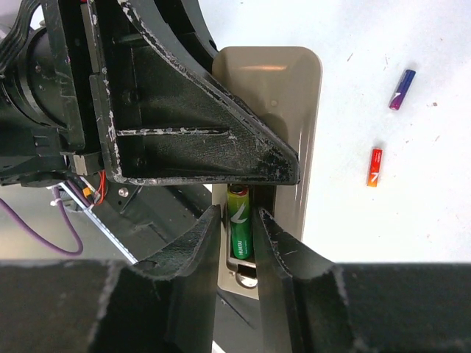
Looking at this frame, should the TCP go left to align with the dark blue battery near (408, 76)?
no

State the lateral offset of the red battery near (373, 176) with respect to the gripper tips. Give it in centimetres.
right 15.4 centimetres

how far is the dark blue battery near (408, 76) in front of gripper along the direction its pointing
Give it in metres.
approx. 0.196 metres

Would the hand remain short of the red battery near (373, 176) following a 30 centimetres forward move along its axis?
no

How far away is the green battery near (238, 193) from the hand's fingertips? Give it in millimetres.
approx. 17 millimetres

